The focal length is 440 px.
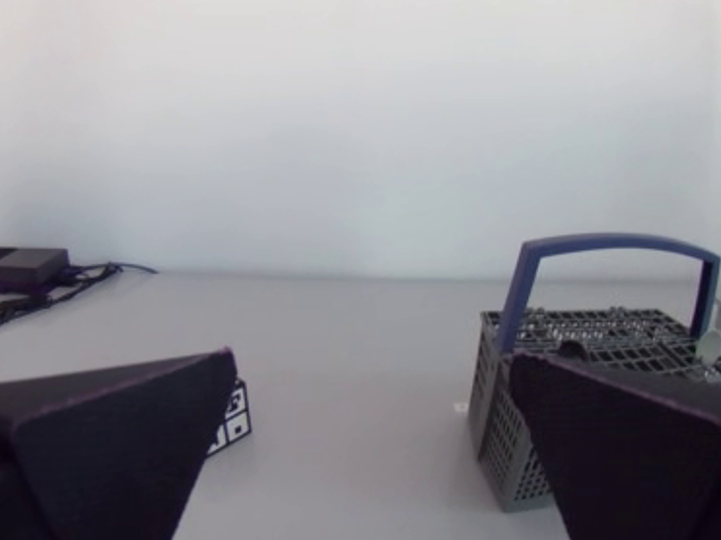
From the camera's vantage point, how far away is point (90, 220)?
0.770 metres

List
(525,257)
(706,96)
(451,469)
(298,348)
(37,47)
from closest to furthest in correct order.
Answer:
1. (525,257)
2. (451,469)
3. (298,348)
4. (37,47)
5. (706,96)

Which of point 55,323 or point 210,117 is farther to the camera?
point 210,117

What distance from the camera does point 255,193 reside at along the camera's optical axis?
0.764 meters

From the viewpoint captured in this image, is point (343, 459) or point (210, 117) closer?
point (343, 459)

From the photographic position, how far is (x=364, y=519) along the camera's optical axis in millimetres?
308

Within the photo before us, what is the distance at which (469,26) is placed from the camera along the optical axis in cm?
66.8

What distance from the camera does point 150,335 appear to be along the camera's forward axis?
0.567m

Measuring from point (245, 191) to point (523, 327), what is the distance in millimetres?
560

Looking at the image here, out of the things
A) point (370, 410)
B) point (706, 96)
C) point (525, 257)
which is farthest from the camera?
point (706, 96)

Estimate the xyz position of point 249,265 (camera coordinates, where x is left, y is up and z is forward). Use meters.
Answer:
(0.208, 0.008, 0.809)

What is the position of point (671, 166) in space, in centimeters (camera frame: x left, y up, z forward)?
(-66.5, 21.7, 75.5)

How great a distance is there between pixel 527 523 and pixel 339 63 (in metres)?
0.704

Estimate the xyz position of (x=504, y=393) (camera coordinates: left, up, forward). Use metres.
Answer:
(-0.109, -0.095, 0.314)

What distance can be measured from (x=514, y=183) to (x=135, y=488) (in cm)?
79.8

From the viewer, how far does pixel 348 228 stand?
789 mm

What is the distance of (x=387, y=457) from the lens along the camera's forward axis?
37.8cm

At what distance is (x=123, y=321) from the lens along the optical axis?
597 mm

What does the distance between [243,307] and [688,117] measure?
0.973 meters

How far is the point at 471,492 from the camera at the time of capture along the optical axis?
0.334m

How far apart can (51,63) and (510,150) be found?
92.6cm

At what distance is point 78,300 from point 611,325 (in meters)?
0.775
